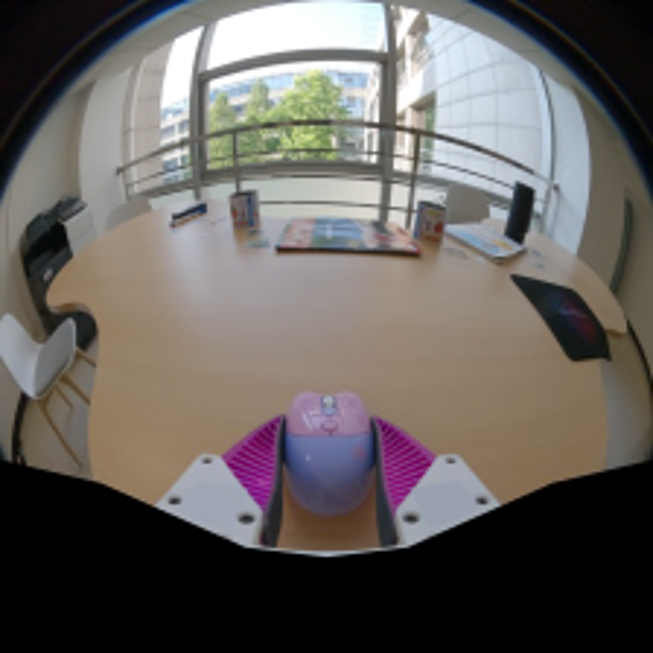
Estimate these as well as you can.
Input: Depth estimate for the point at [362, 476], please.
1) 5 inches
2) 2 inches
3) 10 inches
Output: 1) 5 inches
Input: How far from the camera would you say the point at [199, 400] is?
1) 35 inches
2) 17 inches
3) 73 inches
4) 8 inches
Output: 4) 8 inches
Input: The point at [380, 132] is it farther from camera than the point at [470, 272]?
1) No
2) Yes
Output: 2) Yes
